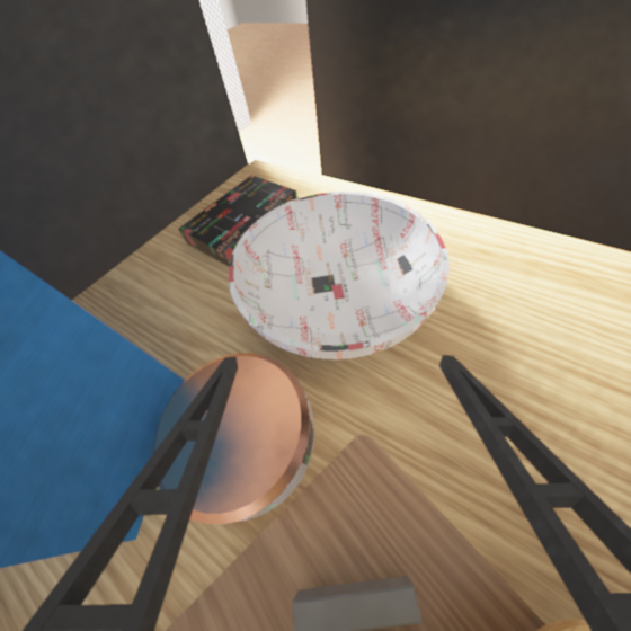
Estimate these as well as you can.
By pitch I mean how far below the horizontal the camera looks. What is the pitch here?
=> about 56°
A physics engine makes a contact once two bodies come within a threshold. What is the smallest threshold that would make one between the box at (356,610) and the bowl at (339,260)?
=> about 10 cm
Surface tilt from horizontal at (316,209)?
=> about 77°
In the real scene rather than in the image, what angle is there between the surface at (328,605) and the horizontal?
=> about 1°
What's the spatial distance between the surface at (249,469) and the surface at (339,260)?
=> about 17 cm
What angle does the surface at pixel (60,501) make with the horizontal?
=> about 90°
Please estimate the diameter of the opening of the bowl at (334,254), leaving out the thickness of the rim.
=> about 14 cm
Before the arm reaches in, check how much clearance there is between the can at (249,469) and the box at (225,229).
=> about 11 cm
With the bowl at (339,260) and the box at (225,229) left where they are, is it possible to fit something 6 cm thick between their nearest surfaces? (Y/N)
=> N
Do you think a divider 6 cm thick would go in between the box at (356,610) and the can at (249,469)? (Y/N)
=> N
